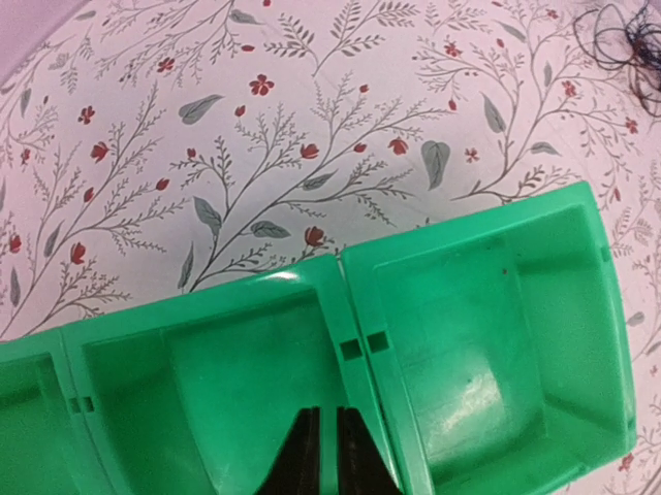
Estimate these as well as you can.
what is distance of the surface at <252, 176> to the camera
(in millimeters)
209 millimeters.

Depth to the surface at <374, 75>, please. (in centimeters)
21.9 centimeters.

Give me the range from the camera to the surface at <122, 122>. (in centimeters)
21.5 centimeters.

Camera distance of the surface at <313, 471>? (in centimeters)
6.7 centimeters.

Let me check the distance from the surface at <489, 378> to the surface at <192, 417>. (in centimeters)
18.3 centimeters.

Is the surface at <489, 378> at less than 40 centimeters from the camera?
Yes.

